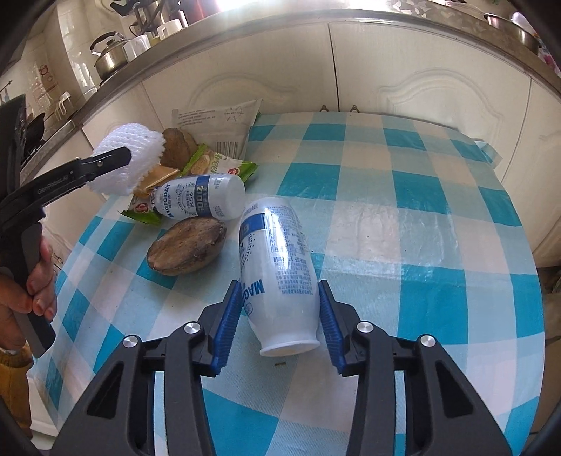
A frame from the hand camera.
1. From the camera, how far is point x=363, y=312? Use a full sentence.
From the viewpoint of this photo, point x=363, y=312 is 12.0 centimeters away.
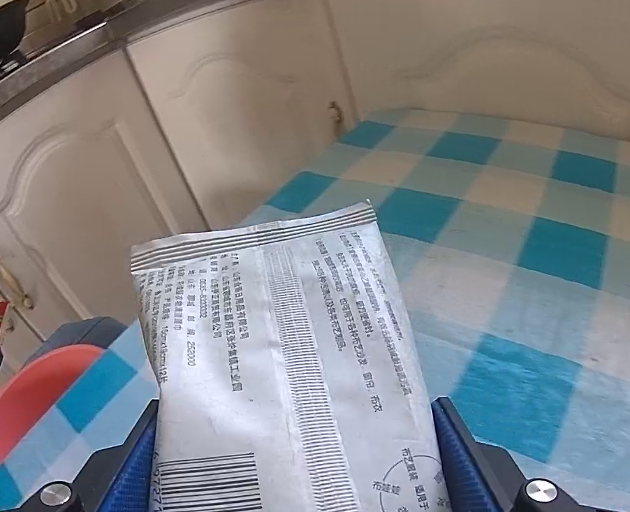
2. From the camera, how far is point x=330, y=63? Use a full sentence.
From the viewpoint of this photo, point x=330, y=63 is 47.8 centimeters away.
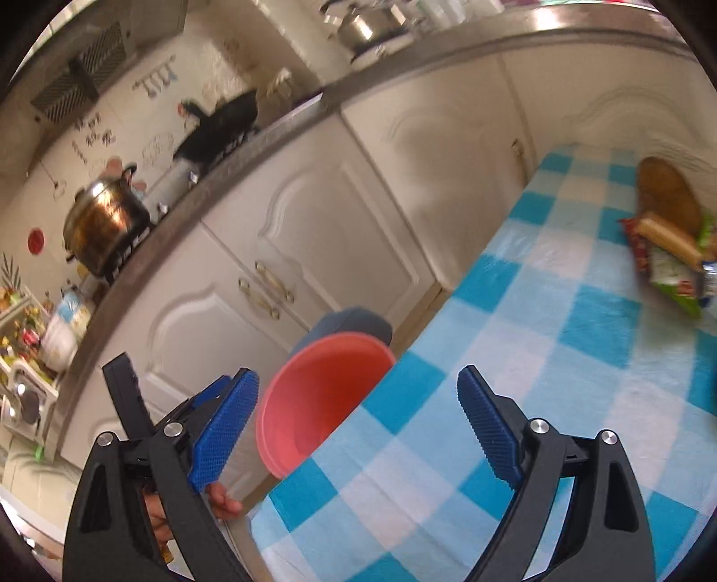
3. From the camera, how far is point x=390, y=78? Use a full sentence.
From the viewpoint of this photo, point x=390, y=78 is 39.3 centimeters away.
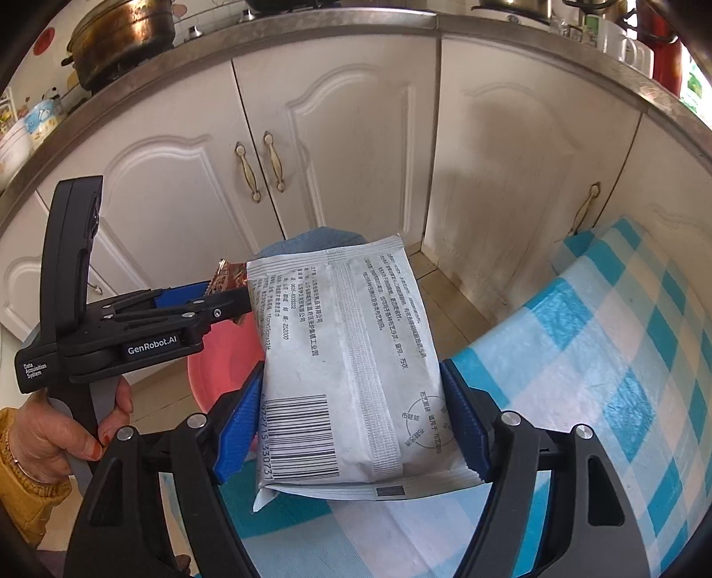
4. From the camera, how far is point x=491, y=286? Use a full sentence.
From the viewpoint of this photo, point x=491, y=286 is 66.6 centimeters away.
